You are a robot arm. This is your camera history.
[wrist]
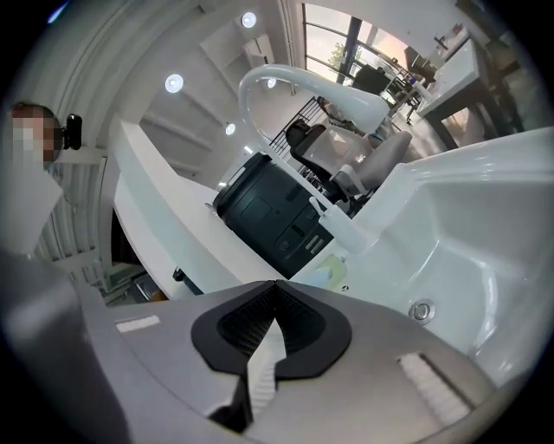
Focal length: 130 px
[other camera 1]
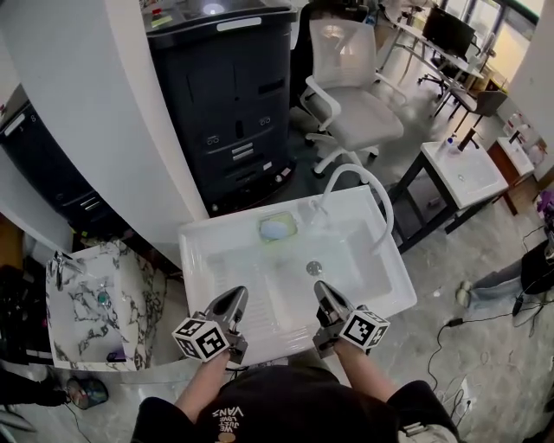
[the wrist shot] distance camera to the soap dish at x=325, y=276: 303 mm
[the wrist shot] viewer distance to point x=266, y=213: 737 mm
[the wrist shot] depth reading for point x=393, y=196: 252 mm
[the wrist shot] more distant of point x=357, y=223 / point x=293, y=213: point x=293, y=213
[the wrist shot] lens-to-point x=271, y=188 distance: 750 mm
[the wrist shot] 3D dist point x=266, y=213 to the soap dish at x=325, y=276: 502 mm
